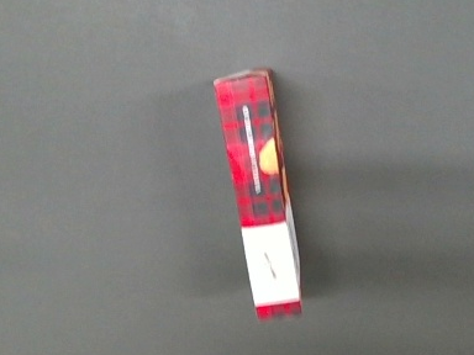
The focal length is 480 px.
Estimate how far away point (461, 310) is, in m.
0.54
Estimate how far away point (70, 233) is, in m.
0.53
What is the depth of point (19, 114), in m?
0.48
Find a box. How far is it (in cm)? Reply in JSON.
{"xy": [245, 94], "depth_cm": 37.5}
